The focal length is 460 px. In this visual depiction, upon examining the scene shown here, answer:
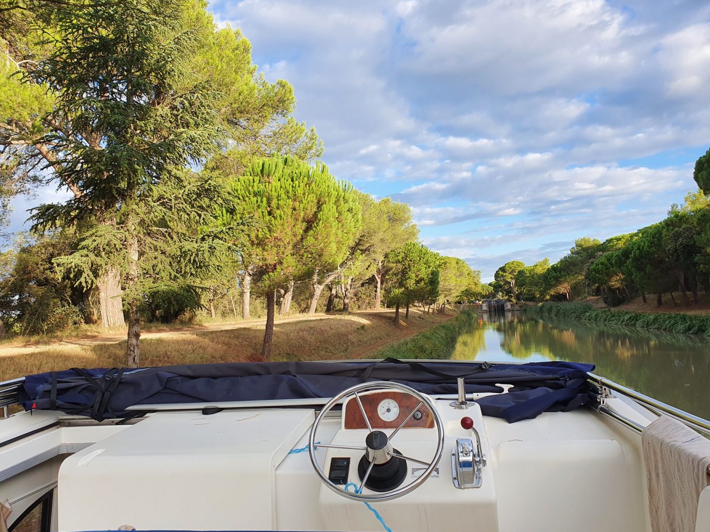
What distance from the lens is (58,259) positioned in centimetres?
798

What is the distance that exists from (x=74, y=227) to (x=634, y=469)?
14.2 metres

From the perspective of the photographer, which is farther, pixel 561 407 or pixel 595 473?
pixel 561 407

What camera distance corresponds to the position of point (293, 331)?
18089 millimetres

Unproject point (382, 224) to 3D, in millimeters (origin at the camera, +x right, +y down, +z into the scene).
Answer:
(1880, -2815, 31773)

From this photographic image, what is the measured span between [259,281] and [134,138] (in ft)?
18.7

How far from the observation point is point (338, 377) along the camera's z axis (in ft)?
10.9

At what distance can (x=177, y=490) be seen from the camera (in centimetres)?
191

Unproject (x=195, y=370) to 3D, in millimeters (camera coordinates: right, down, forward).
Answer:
(-1221, 800, 3521)

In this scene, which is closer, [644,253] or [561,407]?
[561,407]

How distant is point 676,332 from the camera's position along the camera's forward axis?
1042 inches

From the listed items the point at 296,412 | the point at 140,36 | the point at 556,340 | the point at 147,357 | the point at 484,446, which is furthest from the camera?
the point at 556,340

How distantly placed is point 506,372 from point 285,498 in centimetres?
203

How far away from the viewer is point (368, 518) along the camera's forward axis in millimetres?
1744

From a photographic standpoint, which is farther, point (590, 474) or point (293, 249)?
point (293, 249)

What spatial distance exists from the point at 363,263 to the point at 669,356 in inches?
689

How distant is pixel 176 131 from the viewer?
922 centimetres

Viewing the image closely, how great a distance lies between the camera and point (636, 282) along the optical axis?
35.7 metres

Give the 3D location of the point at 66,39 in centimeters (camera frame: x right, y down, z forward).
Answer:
(-577, -454, 927)

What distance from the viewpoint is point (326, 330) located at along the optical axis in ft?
66.3

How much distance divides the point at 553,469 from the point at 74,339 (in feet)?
47.1

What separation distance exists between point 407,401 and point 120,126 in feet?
28.2

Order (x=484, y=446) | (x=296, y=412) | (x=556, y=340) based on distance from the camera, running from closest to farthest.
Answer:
1. (x=484, y=446)
2. (x=296, y=412)
3. (x=556, y=340)
